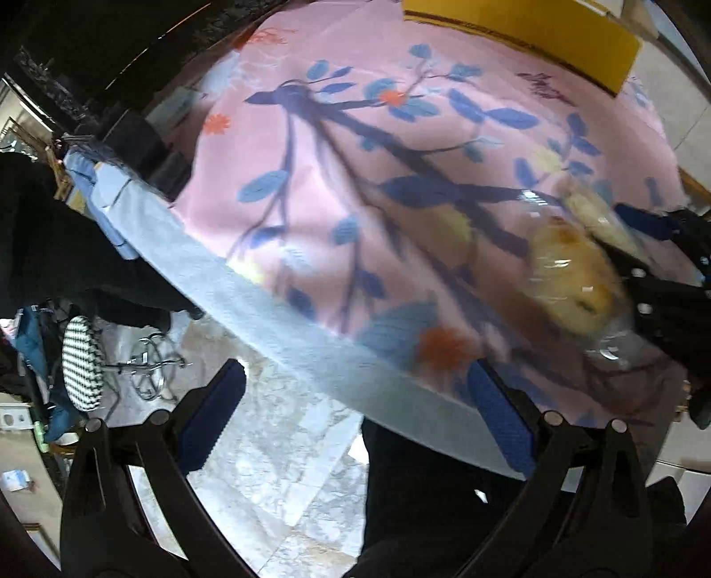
Q: Work out whether point [260, 486] or point [401, 383] is the more distant one.
(1) point [401, 383]
(2) point [260, 486]
A: (2)
Q: How much more distant from the viewpoint is point [537, 118] than point [502, 306]?
(1) 0.058 m
(2) 0.016 m
(3) 0.031 m
(4) 0.009 m
A: (3)
Q: Camera distance of point [312, 463]?
(1) 0.579 m
(2) 0.857 m
(3) 1.269 m
(4) 0.391 m
A: (2)
Q: For the log: distance between point [537, 118] and point [502, 306]?
(1) 0.176 m
(2) 0.098 m
(3) 0.031 m
(4) 0.055 m
A: (1)
Q: Say the depth of point [264, 470].
(1) 0.601 m
(2) 0.868 m
A: (2)
Q: Point [158, 250] and point [264, 470]: distance?
(1) 1.724 m
(2) 1.056 m
A: (2)
